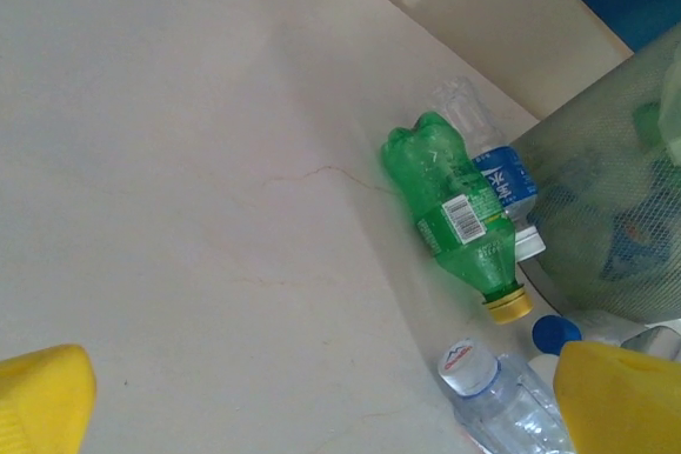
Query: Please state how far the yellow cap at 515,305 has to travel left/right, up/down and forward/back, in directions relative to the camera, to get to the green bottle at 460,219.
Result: 3.9cm to the left, then 5.9cm up, then 0.1cm back.
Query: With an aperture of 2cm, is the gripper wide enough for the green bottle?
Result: No.
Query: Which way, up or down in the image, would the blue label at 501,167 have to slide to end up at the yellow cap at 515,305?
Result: Down.
